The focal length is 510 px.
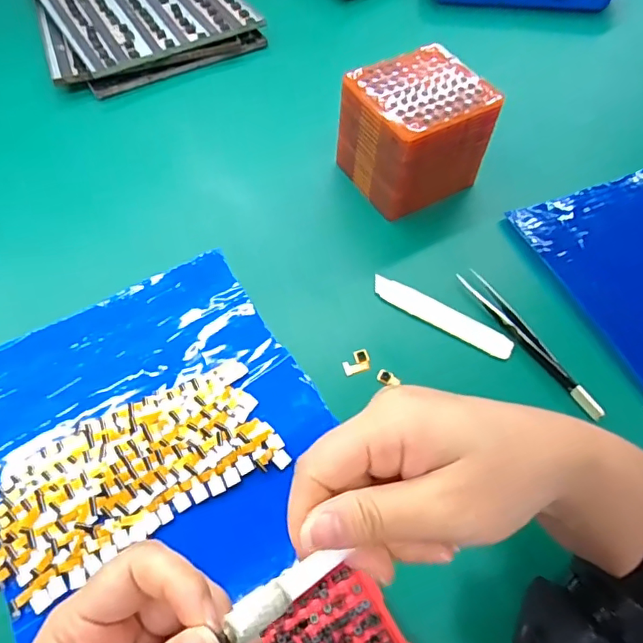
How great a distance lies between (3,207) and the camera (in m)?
0.459

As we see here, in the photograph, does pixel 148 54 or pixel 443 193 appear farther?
pixel 148 54

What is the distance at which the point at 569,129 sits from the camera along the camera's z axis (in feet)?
1.826

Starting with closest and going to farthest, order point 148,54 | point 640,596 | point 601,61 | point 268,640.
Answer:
point 640,596, point 268,640, point 148,54, point 601,61

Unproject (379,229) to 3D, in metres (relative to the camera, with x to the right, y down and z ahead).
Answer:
(0.047, -0.075, 0.419)

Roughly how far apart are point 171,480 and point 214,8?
1.564 ft

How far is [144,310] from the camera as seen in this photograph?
0.358 meters

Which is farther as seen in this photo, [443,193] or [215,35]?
[215,35]

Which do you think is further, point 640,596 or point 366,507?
point 640,596

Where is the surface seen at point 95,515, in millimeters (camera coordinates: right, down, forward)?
(-125, 107, 283)

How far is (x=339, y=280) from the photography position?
0.382 meters

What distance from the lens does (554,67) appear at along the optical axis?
57.4 centimetres

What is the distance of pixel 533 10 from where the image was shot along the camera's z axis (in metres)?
0.581

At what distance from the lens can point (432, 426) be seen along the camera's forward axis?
18.3 centimetres

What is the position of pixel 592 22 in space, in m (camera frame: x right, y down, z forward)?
(0.305, -0.335, 0.577)

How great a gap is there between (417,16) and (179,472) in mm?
550

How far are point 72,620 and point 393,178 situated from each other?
317mm

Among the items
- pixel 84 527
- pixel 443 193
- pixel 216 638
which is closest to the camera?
pixel 216 638

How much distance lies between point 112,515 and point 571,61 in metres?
0.625

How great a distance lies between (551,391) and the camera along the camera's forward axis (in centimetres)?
32.8

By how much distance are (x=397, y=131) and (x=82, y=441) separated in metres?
0.281

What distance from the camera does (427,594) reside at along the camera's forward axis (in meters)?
0.270

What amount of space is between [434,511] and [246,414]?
162 millimetres
